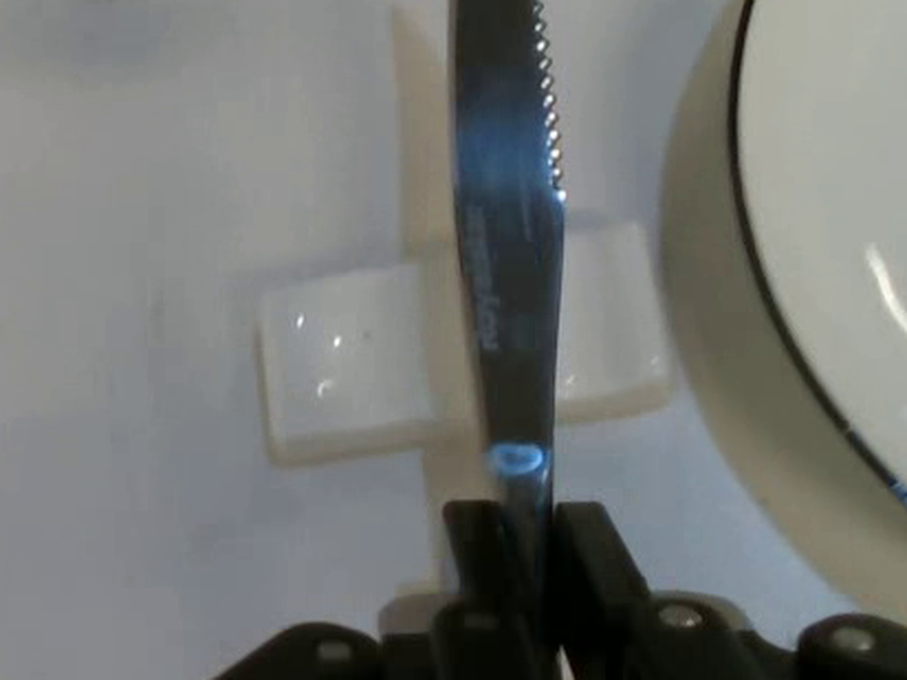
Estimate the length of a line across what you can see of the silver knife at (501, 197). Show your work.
Physical span ≈ 1.4 cm
Endpoints: (454, 198), (562, 196)
Span in the image = √((562 − 454)² + (198 − 196)²) = 108 px
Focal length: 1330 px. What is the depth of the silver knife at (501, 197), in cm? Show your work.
Distance from the camera = focal length × physical span ÷ span in the image = 1330 × 1.4 ÷ 108 = 17.2 cm
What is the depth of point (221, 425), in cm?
26.8
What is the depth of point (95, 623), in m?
0.26
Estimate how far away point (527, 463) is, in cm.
17.8
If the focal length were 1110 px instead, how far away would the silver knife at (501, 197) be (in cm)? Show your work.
Distance from the camera = focal length × physical span ÷ span in the image = 1110 × 1.4 ÷ 108 = 14.4 cm
